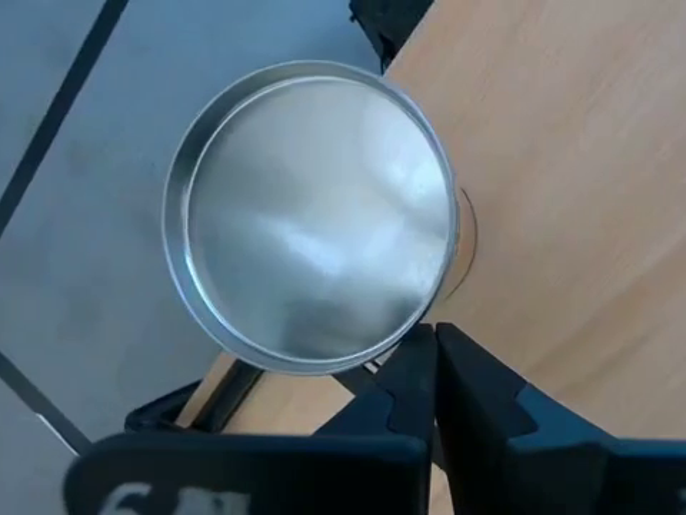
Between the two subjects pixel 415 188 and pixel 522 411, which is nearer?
pixel 522 411

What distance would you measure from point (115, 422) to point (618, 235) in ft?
5.601

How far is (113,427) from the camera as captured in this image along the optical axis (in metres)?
1.555

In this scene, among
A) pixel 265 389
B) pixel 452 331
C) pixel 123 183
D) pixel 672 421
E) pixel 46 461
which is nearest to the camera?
pixel 452 331

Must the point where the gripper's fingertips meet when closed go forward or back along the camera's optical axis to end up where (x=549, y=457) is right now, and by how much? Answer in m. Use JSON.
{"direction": "back", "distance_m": 0.063}

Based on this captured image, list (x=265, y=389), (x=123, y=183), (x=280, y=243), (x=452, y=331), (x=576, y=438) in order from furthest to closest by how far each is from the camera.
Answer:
(x=123, y=183), (x=265, y=389), (x=280, y=243), (x=452, y=331), (x=576, y=438)

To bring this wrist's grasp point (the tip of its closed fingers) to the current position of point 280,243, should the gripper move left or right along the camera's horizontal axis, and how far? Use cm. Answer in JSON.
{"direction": "left", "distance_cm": 3.6}

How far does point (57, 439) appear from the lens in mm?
1634

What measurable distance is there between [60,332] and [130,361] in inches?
11.59

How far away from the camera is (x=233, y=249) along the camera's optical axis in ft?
0.405

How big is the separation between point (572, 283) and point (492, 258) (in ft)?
0.104

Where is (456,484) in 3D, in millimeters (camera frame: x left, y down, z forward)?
(-21, 41, 81)

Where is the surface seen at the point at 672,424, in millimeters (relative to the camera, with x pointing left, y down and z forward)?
(-122, 62, 158)

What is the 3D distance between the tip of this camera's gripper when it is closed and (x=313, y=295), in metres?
0.031

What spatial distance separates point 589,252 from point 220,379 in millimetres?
303

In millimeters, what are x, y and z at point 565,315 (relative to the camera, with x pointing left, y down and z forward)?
(-86, 22, 170)

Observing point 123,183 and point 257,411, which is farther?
point 123,183

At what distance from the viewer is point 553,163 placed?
17.2 centimetres

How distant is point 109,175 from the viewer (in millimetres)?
1547

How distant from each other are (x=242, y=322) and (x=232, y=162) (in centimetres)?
4.1

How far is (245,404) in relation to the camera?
1.262 feet

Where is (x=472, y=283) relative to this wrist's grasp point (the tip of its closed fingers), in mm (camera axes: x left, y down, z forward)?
(-31, -10, 74)

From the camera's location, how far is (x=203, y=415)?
0.382 m

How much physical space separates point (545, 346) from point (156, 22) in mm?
1645

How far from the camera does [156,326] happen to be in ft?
4.897

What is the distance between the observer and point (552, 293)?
17.2 cm

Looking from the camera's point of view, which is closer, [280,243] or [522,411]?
[522,411]
